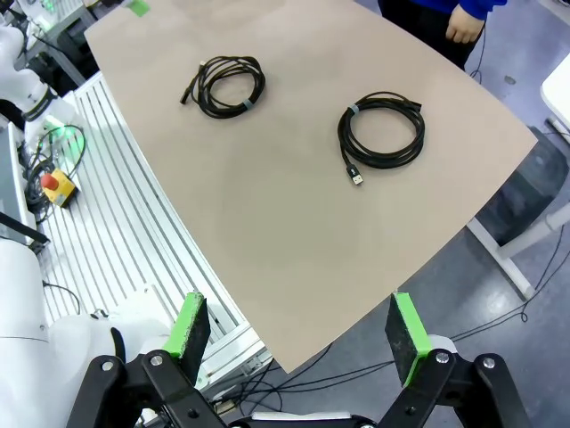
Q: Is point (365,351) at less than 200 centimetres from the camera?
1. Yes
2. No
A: 1
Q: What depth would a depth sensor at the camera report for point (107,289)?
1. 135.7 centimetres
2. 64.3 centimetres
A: 2
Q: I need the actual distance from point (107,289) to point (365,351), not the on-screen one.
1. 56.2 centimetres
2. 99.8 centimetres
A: 2
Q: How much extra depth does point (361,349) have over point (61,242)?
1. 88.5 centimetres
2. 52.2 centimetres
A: 2
